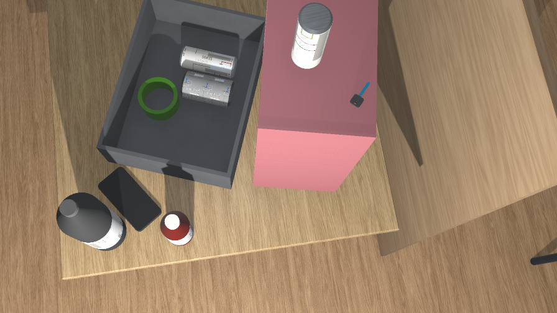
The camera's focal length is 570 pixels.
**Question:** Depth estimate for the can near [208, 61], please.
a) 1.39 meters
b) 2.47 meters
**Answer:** a

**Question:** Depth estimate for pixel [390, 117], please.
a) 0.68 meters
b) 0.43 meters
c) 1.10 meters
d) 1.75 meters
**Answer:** d

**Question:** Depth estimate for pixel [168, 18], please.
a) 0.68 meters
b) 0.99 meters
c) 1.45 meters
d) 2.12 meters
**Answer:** c

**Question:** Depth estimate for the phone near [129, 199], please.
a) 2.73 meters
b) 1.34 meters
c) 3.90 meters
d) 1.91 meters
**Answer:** b

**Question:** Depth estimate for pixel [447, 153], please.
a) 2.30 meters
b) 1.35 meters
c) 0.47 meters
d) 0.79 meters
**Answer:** b

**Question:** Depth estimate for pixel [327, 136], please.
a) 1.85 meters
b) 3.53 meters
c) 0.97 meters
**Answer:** c

